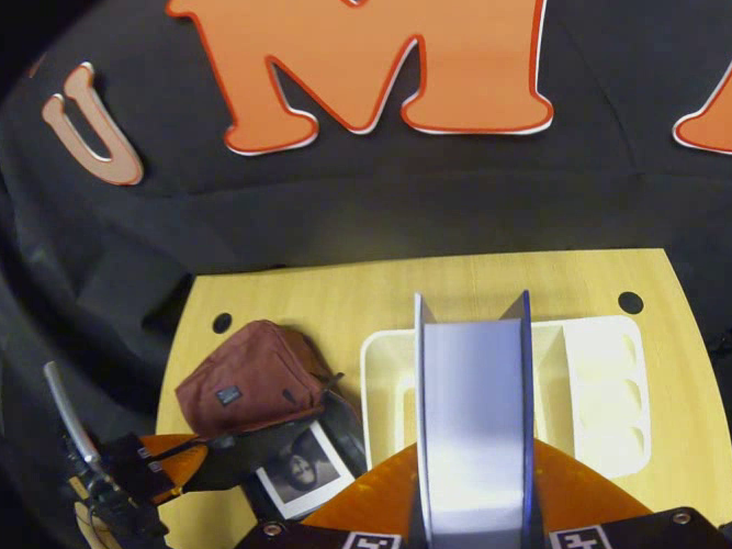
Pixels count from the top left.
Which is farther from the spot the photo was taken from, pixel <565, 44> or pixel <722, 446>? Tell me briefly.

Pixel <722, 446>.

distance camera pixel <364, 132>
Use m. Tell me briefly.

Somewhere near 0.343 metres.

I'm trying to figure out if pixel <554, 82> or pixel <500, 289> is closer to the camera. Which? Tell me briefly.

Pixel <554, 82> is closer.

